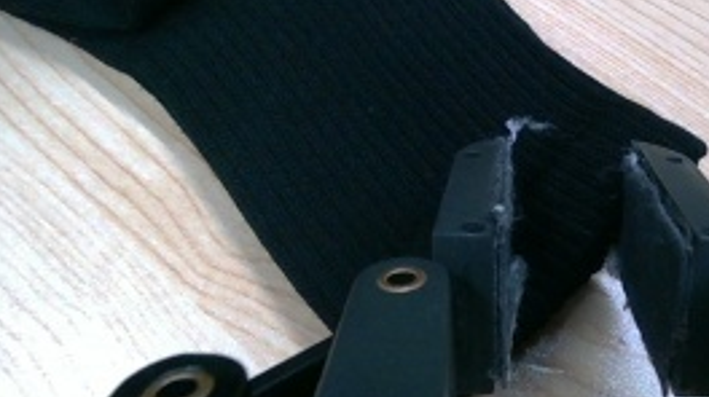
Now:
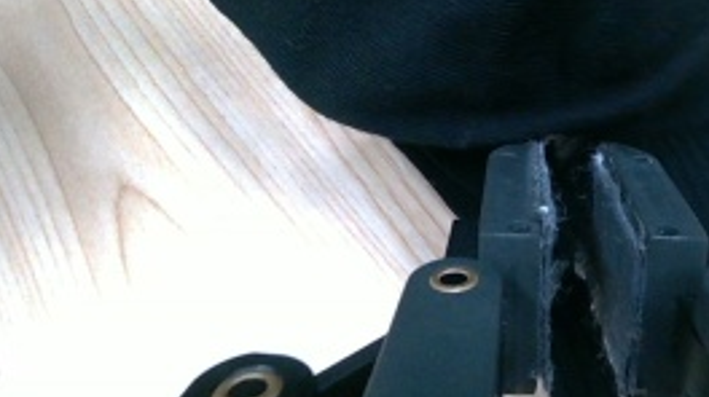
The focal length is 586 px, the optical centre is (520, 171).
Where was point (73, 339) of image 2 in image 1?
out of view
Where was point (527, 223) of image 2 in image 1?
on the gripper
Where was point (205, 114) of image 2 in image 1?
out of view
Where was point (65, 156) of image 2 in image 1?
out of view
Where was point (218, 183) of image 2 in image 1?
out of view
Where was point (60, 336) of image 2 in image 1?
out of view
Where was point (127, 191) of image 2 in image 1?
out of view
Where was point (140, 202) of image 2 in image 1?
out of view
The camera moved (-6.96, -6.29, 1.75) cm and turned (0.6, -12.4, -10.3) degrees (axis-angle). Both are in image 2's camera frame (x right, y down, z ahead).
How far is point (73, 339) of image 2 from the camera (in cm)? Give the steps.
Match in image 1: out of view, so can't triangulate
Depth ≈ 12.2 cm
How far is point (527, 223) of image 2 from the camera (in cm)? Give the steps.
Match in image 1: it moves with the camera, so can't triangulate
Depth ≈ 7.7 cm
